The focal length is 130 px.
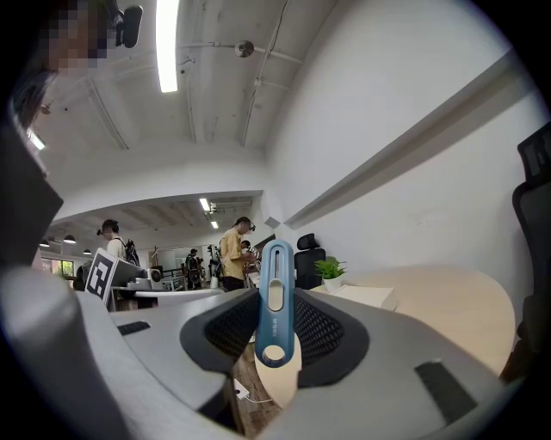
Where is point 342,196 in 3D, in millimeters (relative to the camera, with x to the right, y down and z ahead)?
(634, -241, 1130)

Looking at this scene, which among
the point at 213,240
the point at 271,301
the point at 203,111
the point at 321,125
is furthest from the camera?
the point at 213,240

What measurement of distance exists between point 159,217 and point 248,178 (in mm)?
5275

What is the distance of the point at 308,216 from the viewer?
1.677 meters

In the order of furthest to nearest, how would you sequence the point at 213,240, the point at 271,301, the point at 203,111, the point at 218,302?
the point at 213,240 > the point at 203,111 > the point at 271,301 > the point at 218,302

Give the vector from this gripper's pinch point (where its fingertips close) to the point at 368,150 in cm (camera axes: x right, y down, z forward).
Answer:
(61.7, -52.0, 57.5)

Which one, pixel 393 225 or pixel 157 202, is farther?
pixel 157 202

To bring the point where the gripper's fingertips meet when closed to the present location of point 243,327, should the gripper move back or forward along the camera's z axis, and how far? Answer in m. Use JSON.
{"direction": "back", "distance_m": 0.027}

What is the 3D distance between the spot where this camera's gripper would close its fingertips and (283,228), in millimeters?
2038

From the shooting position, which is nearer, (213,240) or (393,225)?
(393,225)

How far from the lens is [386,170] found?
0.710m

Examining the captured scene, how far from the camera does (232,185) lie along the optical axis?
2.058m

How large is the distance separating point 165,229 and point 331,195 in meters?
6.418

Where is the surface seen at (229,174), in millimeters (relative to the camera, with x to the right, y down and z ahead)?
(-779, -811, 2095)

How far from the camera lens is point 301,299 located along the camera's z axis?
0.087m

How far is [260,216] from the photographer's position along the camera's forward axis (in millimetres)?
3574

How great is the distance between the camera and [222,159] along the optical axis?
7.030ft

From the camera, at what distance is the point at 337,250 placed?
125.9 cm

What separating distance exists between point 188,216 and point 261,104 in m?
5.056

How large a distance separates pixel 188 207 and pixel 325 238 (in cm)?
522.6

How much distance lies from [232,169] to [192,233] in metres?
4.247

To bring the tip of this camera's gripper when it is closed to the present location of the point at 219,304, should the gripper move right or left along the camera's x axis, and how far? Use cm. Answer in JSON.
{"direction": "left", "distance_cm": 2.9}

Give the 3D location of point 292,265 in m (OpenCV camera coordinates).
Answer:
(0.015, 0.038, 0.108)

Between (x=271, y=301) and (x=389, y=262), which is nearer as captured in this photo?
(x=271, y=301)

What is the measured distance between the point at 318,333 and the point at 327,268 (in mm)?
745

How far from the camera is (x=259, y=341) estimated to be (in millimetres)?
82

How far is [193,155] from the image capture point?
197.7cm
